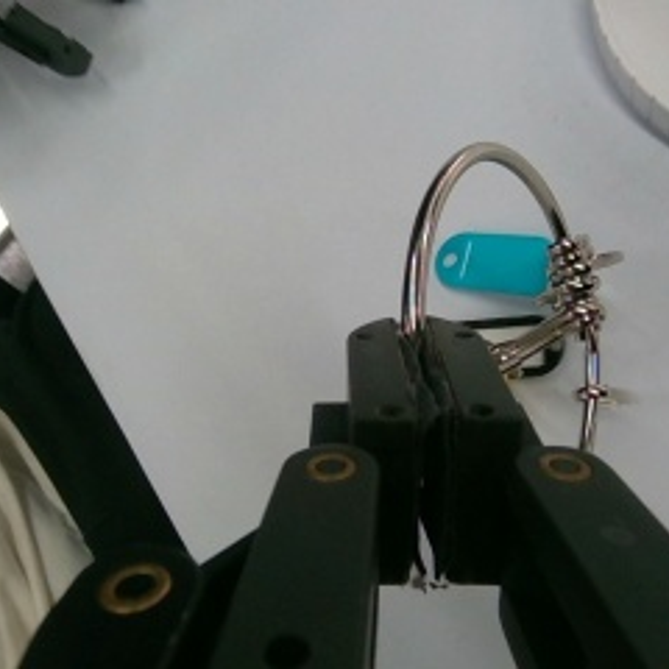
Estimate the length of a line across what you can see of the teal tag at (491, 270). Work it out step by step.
Physical span ≈ 2.0 cm
Edges: (490, 291), (494, 235)
Span in the image = √((494 − 490)² + (291 − 235)²) = 56 px
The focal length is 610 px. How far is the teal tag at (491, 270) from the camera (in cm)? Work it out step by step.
Distance = focal length × physical span / span in the image = 610 × 2.0 / 56 = 21.8 cm
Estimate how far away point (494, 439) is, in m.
0.08
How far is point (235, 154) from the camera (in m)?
0.28
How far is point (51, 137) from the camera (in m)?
0.33
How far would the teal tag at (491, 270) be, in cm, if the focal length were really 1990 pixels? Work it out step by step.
Distance = focal length × physical span / span in the image = 1990 × 2.0 / 56 = 71.1 cm
